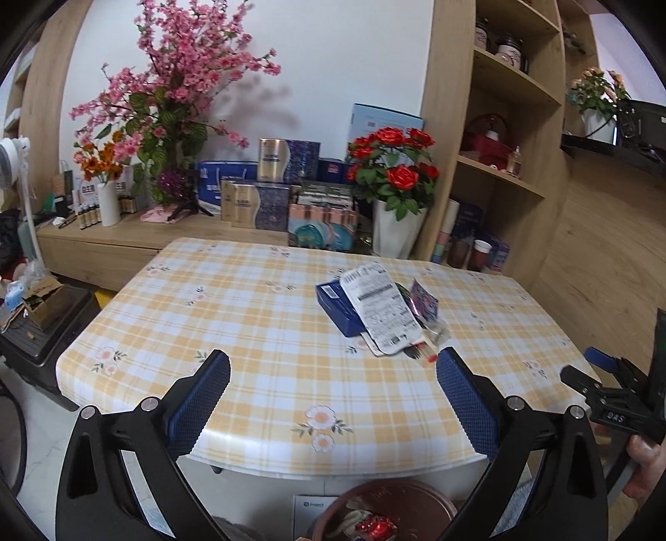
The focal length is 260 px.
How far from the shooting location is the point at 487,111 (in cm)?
76.5

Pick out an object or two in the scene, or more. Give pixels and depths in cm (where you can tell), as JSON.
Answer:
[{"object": "blue box", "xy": [335, 306], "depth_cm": 45.2}, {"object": "table", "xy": [258, 325], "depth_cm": 43.3}, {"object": "brown trash bin", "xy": [389, 512]}, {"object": "pink-purple snack wrapper", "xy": [425, 302], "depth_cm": 53.4}, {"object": "pink blossom arrangement", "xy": [175, 104], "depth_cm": 64.7}, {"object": "small red-capped tube", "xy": [429, 354], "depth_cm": 42.1}]

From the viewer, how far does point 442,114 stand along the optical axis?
64.8 cm

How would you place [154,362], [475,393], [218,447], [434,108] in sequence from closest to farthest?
[475,393], [218,447], [154,362], [434,108]

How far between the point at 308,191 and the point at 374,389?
0.68 meters

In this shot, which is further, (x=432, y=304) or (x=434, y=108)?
(x=434, y=108)

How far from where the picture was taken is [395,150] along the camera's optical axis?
2.009 feet

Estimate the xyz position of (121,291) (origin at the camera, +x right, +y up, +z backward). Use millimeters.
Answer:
(-470, -34, -431)

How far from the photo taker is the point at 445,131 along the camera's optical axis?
637mm

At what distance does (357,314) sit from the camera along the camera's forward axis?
0.45 metres

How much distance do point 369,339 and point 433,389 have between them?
0.14 meters

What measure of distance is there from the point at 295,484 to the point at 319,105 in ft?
4.28

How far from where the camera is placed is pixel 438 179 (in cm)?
69.2

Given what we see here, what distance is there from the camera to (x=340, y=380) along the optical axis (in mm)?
358

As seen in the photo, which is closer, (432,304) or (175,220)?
(432,304)

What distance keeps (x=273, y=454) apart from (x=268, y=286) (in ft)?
1.17

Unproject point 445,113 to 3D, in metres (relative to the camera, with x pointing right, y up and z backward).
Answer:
(0.361, 0.517, -0.634)

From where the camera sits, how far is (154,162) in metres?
0.78
